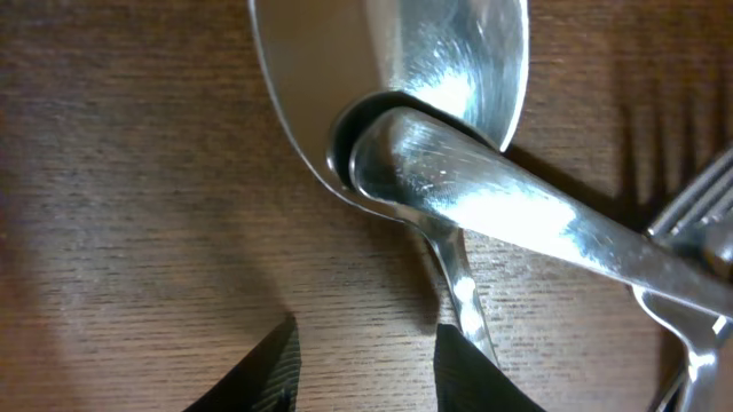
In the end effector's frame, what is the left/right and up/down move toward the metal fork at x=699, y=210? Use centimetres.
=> Right 7.9 cm, then up 3.4 cm.
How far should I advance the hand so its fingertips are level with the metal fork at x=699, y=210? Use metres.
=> 0.007 m.
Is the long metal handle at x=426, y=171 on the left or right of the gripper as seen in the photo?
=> Right.
